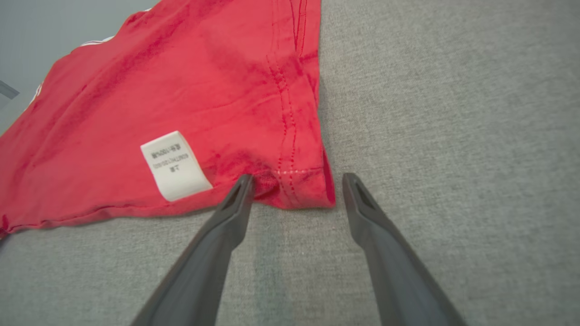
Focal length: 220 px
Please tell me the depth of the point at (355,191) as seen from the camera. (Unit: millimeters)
87 millimeters
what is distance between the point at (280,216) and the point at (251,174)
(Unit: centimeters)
2.4 centimeters
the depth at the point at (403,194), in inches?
3.6 inches
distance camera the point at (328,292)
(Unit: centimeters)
8.7 centimeters
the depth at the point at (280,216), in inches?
4.1 inches
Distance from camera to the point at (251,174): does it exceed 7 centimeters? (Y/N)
Y
